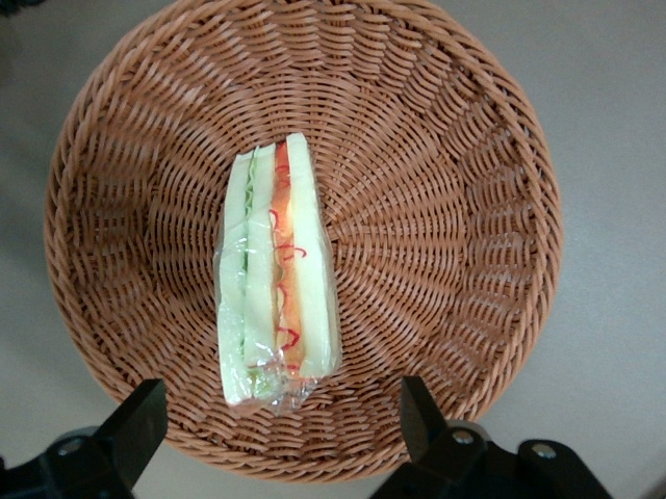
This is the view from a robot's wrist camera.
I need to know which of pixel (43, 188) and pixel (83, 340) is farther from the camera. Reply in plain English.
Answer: Pixel (43, 188).
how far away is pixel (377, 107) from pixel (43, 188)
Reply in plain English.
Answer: I get 0.237 m.
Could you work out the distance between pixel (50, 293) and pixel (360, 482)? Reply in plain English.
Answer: Roughly 0.274 m in a straight line.
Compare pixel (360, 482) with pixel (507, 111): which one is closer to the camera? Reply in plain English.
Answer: Pixel (507, 111) sits closer.
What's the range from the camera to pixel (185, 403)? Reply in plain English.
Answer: Depth: 0.258 m.
